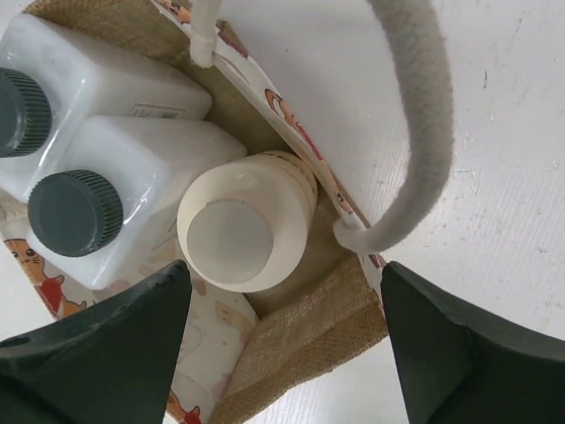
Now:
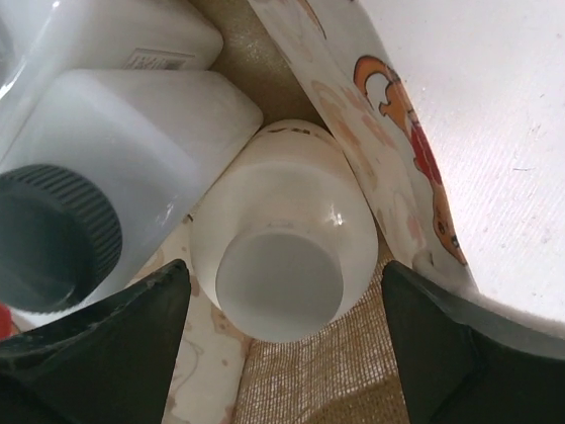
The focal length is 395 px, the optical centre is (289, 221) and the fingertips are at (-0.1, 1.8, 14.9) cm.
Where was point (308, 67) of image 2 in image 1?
[259, 107]
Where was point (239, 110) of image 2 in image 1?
[219, 143]
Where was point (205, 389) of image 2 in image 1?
[206, 359]
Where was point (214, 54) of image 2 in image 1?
[205, 108]
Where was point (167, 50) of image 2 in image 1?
[160, 105]
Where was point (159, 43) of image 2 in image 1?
[153, 100]
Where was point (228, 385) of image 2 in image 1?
[227, 359]
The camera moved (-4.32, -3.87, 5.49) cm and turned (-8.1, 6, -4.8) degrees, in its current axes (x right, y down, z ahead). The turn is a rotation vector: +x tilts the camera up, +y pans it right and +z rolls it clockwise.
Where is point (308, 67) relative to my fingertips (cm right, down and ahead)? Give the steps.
In image 1: (259, 107)
Lens distortion: small
Without the rotation = (259, 107) rotated by (8.1, -6, 4.8) degrees = (227, 37)
Shift in x = 227 − 308 = -81 px
Pixels from centre = 227 − 289 = -62 px
Depth = (focal length × move right − pixels from centre × move ahead) ÷ shift = (395 × (-4.32) − (-62) × 5.49) ÷ (-81) = (-1706.4 − (-340.38)) ÷ (-81) = -1366.02 ÷ (-81) = 16.9 cm
Right of the camera = (x − centre x) × depth ÷ focal length = (308 − 289) × 16.9 ÷ 395 = 0.8 cm
Down from the camera = (y − centre y) × depth ÷ focal length = (67 − 221) × 16.9 ÷ 395 = -6.6 cm
Offset = (right, down, depth) − fingertips = (0.8, -6.6, 16.9) − (-0.1, 1.8, 14.9) = (0.9, -8.4, 2.0) cm
Would closing now pinch that exact spot? no
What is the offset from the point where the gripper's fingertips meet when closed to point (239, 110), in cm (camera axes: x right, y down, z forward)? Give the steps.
In image 1: (219, 143)
Lens distortion: small
Without the rotation = (219, 143) rotated by (8.1, -6, 4.8) degrees = (181, 72)
Shift in x = 181 − 239 = -58 px
Pixels from centre = 181 − 289 = -108 px
Depth = (focal length × move right − pixels from centre × move ahead) ÷ shift = (395 × (-4.32) − (-108) × 5.49) ÷ (-58) = (-1706.4 − (-592.92)) ÷ (-58) = -1113.48 ÷ (-58) = 19.2 cm
Right of the camera = (x − centre x) × depth ÷ focal length = (239 − 289) × 19.2 ÷ 395 = -2.4 cm
Down from the camera = (y − centre y) × depth ÷ focal length = (110 − 221) × 19.2 ÷ 395 = -5.4 cm
Offset = (right, down, depth) − fingertips = (-2.4, -5.4, 19.2) − (-0.1, 1.8, 14.9) = (-2.3, -7.2, 4.3) cm
Would closing now pinch that exact spot? no
